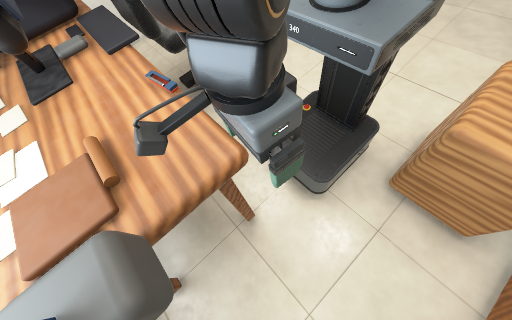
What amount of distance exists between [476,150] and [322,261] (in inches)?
30.64

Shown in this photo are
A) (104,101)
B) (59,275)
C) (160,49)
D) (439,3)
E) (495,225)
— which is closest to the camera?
(59,275)

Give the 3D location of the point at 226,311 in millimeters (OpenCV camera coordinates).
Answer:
(-148, 758, 992)

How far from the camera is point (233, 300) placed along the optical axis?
3.310 ft

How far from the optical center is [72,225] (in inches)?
17.75

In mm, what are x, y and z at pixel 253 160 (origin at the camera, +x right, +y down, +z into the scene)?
(-17, 3, 1373)

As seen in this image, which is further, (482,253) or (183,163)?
(482,253)

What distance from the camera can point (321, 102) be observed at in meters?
1.12

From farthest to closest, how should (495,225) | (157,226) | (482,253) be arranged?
(482,253), (495,225), (157,226)

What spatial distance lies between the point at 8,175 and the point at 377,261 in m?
1.47

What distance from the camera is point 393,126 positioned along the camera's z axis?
133.9 centimetres

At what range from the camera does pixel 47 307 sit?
279mm

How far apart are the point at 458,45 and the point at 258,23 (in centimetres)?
237.0

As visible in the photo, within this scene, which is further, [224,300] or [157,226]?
[224,300]

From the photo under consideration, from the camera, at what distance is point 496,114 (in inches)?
27.48

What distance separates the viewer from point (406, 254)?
0.99 m

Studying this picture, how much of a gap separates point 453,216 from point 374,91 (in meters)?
0.70

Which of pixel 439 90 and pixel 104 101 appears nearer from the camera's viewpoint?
pixel 104 101

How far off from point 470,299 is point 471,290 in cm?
3.9

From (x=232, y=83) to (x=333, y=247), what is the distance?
1136 millimetres

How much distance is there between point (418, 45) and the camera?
1658 millimetres

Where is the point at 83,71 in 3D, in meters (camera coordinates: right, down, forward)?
(-0.691, -0.354, 0.794)

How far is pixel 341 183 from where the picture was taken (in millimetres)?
1209
